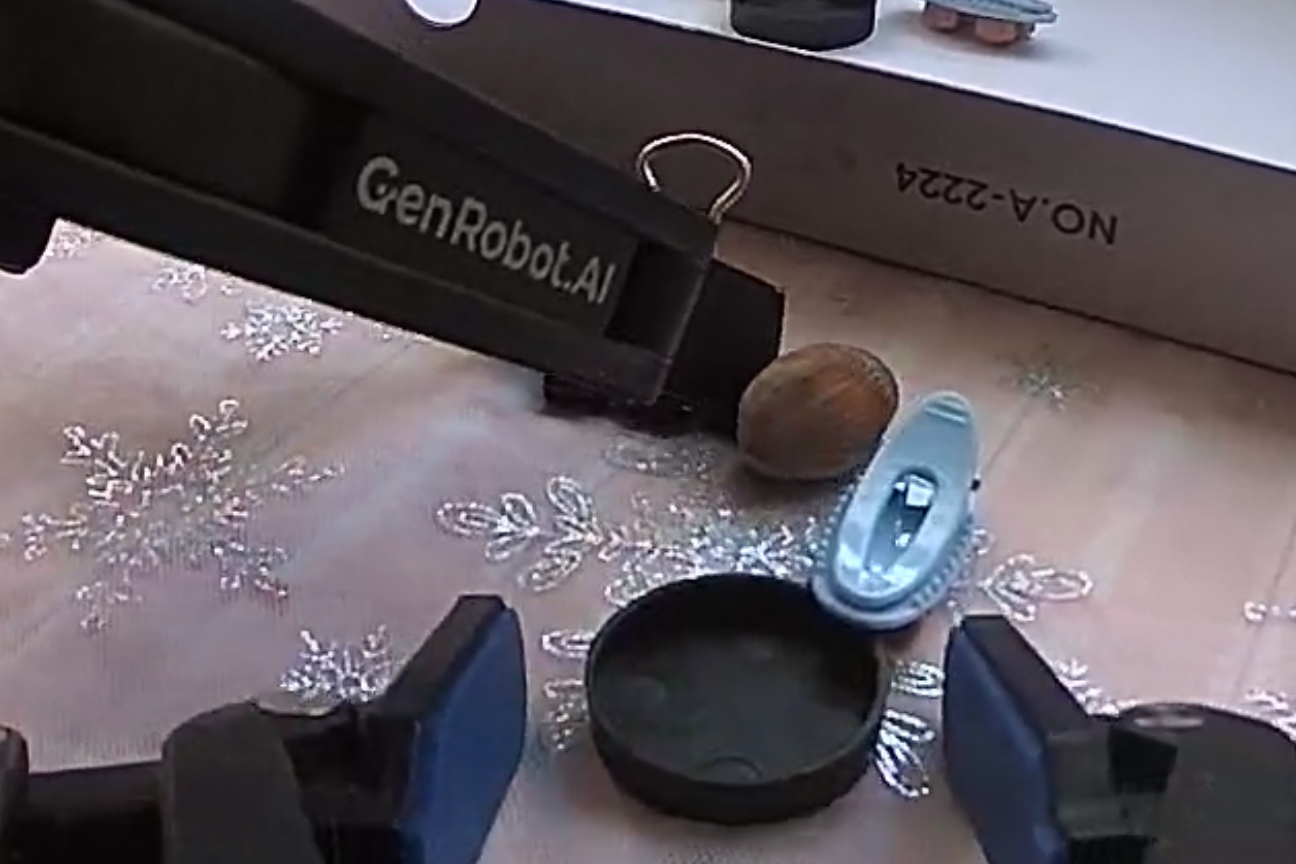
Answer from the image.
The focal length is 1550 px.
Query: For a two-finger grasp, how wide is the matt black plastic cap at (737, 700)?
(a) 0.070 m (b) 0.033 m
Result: b
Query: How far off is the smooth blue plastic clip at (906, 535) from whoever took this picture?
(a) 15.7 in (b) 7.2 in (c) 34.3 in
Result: b
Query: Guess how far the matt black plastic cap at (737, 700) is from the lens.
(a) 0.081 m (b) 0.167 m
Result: b
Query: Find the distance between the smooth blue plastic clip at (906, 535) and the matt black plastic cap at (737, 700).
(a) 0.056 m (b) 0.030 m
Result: b
